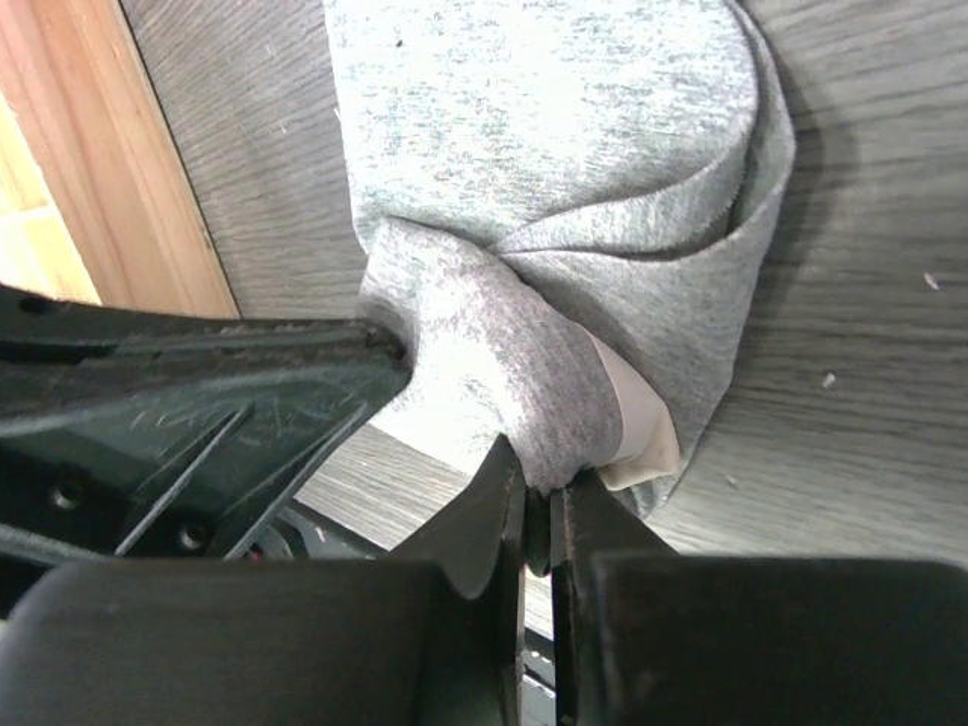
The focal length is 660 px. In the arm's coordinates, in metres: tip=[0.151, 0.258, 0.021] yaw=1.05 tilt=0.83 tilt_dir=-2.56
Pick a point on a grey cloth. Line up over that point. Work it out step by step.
Grey cloth: at (566, 129)
Spot straight below the gripper: (582, 422)
Gap right in the image ≈ 0.000 m
Gap up in the image ≈ 0.069 m
Image right, in the arm's axes = (cos(yaw), sin(yaw)) = (cos(1.05), sin(1.05)) = (0.498, 0.867)
Image up, in the arm's axes = (-sin(yaw), cos(yaw)) = (-0.867, 0.498)
Move = gap right × image right + gap up × image up = 0.000 × (0.498, 0.867) + 0.069 × (-0.867, 0.498) = (-0.060, 0.034) m
New position = tip + move = (0.151, 0.258) + (-0.060, 0.034) = (0.091, 0.292) m
Length of the move = √((-0.060)² + 0.034²) = 0.069 m
Already lined up (within 0.02 m)? 0.069 ≥ 0.02, so no
